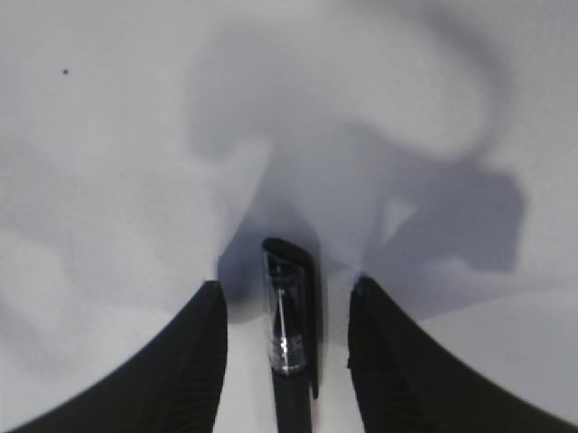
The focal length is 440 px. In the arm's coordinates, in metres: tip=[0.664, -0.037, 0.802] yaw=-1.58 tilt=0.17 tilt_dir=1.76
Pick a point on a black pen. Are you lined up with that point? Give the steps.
Black pen: pixel (289, 335)
Spot straight below the gripper: (286, 292)
Gap right in the image ~ 0.003 m
Gap up in the image ~ -0.008 m
Image right, in the arm's axes = (cos(yaw), sin(yaw)) = (cos(-1.58), sin(-1.58)) = (-0.009, -1.000)
Image up, in the arm's axes = (-sin(yaw), cos(yaw)) = (1.000, -0.009)
Move = gap right * image right + gap up * image up = 0.003 * (-0.009, -1.000) + (-0.008) * (1.000, -0.009) = (-0.008, -0.003) m
Goal = tip + move = (0.664, -0.037) + (-0.008, -0.003) = (0.656, -0.040) m
Length of the move = sqrt((-0.008)**2 + (-0.003)**2) = 0.009 m
Lined up (within 0.02 m)? 0.009 < 0.02, so yes
